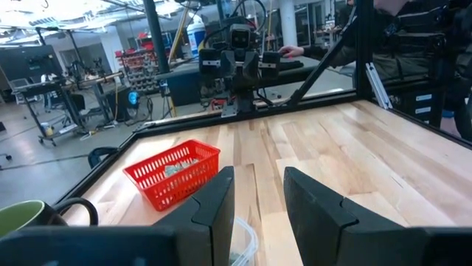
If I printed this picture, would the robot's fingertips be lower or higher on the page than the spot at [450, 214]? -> higher
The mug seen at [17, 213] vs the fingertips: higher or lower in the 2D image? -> lower
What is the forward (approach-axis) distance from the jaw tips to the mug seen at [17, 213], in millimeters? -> 121 millimeters
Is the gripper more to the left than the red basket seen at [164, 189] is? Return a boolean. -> false
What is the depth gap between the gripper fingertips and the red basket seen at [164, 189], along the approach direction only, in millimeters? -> 226 millimeters
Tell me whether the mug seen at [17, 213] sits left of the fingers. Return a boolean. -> true
